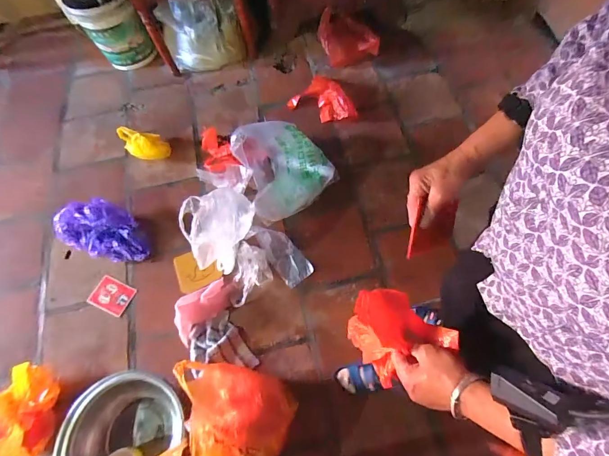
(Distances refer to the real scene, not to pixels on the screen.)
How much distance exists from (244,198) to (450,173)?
0.893 m

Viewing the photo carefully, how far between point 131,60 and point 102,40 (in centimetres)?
14.3

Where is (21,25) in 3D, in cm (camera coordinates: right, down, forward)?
(-152.9, -110.4, 188.4)

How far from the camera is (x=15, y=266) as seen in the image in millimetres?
1506

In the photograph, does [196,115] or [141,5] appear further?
[196,115]

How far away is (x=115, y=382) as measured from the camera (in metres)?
1.078

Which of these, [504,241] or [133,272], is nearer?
[504,241]

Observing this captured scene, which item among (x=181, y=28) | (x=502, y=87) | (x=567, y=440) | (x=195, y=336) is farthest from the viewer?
(x=502, y=87)

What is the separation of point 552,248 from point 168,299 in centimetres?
133.2

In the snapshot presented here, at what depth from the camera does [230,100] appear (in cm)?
163.3

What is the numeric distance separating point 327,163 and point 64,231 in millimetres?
1032

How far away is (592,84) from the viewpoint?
209 millimetres

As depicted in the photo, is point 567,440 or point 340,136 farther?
point 340,136

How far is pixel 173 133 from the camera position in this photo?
5.509 feet

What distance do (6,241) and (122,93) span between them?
0.929 meters

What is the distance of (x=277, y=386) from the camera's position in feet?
3.589

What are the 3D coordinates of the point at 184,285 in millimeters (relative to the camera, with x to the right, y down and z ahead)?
(-432, 207, 1270)

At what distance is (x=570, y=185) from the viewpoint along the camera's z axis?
20.4 centimetres

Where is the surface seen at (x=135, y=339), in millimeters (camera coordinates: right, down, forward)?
(-604, 399, 1276)

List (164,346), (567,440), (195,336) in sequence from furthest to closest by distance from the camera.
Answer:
(164,346)
(195,336)
(567,440)

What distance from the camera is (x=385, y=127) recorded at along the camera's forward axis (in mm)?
1605

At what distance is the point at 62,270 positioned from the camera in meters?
1.332

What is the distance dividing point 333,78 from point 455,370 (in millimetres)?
1617
